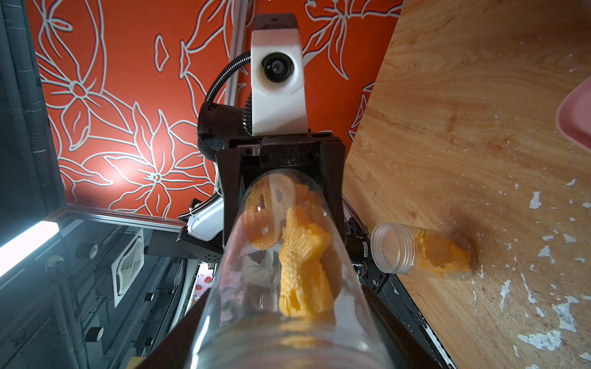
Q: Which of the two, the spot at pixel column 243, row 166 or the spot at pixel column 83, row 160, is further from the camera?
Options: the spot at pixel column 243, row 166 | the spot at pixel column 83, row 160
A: the spot at pixel column 83, row 160
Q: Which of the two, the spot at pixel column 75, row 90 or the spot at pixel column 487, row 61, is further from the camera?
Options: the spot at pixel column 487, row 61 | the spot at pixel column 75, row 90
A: the spot at pixel column 75, row 90
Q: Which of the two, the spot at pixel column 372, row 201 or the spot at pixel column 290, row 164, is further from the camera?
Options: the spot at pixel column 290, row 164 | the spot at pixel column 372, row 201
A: the spot at pixel column 372, row 201
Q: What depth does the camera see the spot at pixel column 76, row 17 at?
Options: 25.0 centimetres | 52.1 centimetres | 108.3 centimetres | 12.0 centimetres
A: 52.1 centimetres
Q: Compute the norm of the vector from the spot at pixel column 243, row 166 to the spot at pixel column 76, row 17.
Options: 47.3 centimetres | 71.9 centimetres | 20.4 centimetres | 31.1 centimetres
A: 71.9 centimetres
